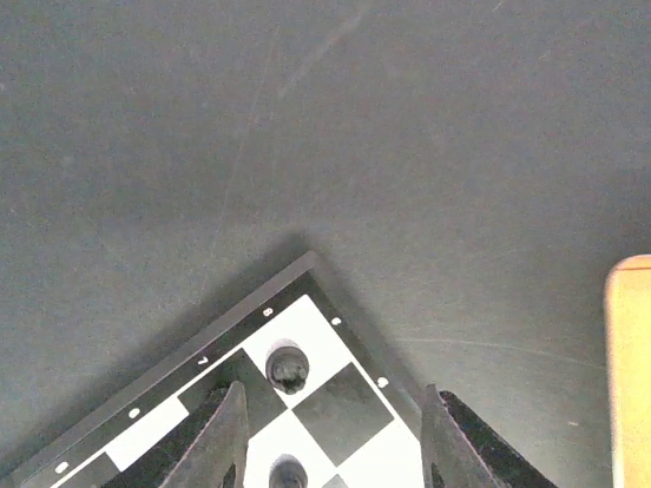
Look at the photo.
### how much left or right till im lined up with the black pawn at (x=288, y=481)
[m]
Maybe 0.02 m left.

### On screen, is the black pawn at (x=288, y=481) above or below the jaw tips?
In the 2D image, the black pawn at (x=288, y=481) is below the jaw tips.

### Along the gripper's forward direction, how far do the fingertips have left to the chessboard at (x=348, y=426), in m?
0.07 m from the fingertips.

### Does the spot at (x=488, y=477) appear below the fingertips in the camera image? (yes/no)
Yes.

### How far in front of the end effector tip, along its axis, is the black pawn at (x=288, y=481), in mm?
49 mm.

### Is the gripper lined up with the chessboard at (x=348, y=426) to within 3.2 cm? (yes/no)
No

